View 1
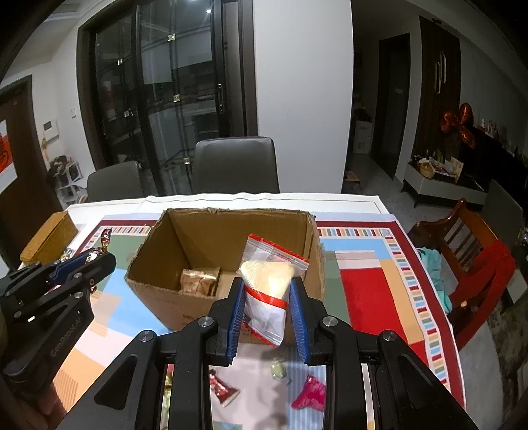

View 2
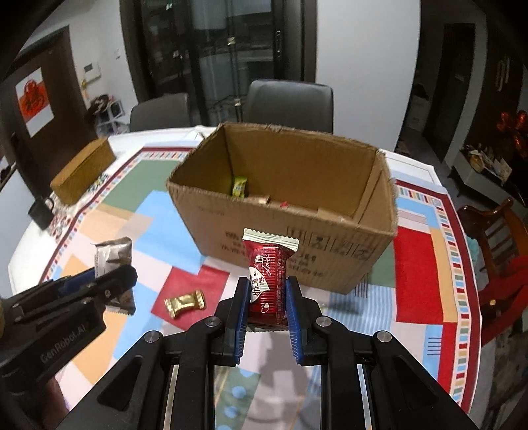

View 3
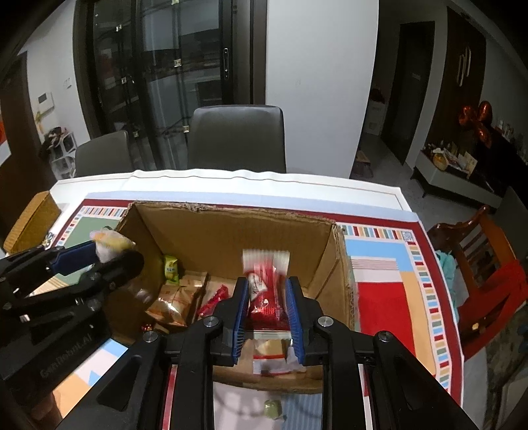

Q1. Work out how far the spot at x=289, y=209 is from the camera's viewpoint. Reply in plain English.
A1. In camera coordinates, the spot at x=289, y=209 has a depth of 42.7 centimetres.

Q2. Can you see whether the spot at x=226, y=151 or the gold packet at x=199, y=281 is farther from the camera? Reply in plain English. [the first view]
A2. Of the spot at x=226, y=151 and the gold packet at x=199, y=281, the one sitting further away is the spot at x=226, y=151.

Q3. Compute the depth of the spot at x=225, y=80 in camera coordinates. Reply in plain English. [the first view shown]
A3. The spot at x=225, y=80 is at a depth of 105.4 centimetres.

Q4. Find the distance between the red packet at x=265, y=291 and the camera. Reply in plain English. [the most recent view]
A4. The red packet at x=265, y=291 lies at roughly 10.9 centimetres from the camera.

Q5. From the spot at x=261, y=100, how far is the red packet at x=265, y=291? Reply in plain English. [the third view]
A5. The distance from the spot at x=261, y=100 to the red packet at x=265, y=291 is 118.5 centimetres.

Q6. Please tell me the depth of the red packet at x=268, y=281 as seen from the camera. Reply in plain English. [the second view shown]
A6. Measured from the camera, the red packet at x=268, y=281 is 11.1 centimetres away.

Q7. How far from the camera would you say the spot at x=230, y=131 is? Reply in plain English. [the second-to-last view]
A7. By my estimate, the spot at x=230, y=131 is 28.0 centimetres from the camera.

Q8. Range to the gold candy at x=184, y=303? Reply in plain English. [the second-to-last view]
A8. The estimated depth of the gold candy at x=184, y=303 from the camera is 25.5 centimetres.

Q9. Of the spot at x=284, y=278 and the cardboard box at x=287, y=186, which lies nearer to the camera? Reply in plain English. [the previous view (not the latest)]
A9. Checking the spot at x=284, y=278 against the cardboard box at x=287, y=186, the one with less depth is the spot at x=284, y=278.

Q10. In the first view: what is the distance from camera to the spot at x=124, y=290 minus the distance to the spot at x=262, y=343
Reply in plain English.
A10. Along the optical axis, the spot at x=124, y=290 is offset behind the spot at x=262, y=343 by 7.9 centimetres.

